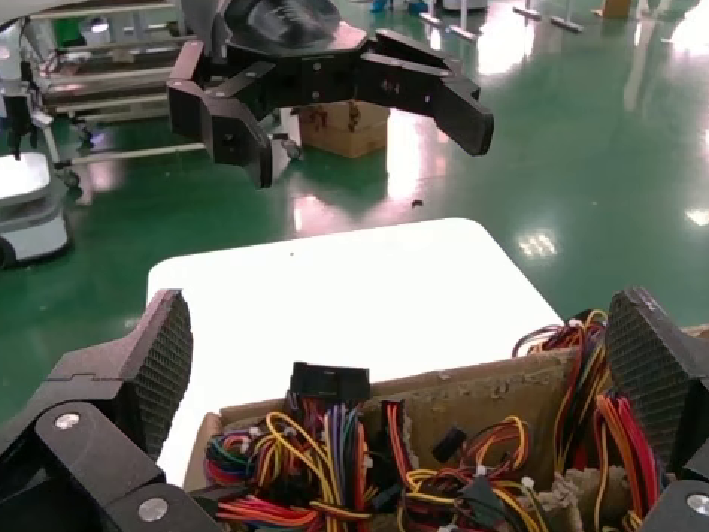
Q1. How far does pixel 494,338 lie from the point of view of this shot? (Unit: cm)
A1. 83.3 centimeters.

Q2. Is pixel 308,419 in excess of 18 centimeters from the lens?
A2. Yes.

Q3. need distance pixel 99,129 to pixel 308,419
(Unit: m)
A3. 3.064 meters.

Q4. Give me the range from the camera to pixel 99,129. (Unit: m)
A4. 3.113 meters.

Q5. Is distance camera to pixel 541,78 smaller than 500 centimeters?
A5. Yes.

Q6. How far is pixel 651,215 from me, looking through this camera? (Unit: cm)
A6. 233.9 centimeters.

